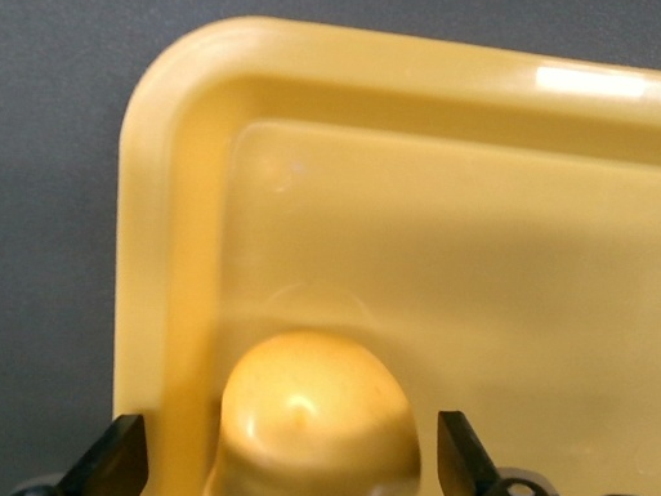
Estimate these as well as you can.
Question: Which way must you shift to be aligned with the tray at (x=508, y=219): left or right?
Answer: That's right.

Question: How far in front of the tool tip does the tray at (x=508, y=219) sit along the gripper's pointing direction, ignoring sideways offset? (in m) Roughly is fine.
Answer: Roughly 0.01 m ahead of the tips.

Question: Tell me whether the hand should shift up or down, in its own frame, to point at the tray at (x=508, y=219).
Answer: Move up.

